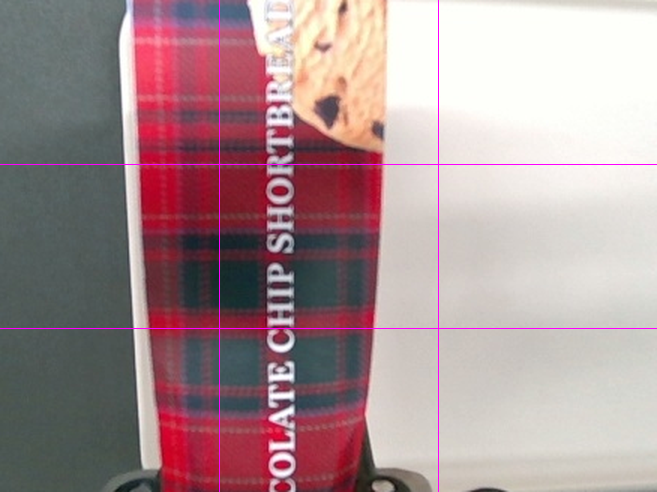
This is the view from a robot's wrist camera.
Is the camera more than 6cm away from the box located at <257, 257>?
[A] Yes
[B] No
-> [A]
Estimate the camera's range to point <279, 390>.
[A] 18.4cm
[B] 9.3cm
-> [B]
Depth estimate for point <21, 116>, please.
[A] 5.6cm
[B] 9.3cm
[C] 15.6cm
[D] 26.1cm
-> [D]
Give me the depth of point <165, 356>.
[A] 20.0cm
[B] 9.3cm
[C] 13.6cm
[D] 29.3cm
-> [B]
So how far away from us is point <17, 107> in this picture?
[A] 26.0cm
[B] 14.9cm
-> [A]
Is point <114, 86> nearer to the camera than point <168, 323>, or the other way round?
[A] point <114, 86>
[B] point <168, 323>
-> [B]
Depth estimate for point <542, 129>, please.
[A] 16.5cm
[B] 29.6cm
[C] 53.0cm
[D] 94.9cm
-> [B]
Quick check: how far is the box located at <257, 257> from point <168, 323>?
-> 1.8cm
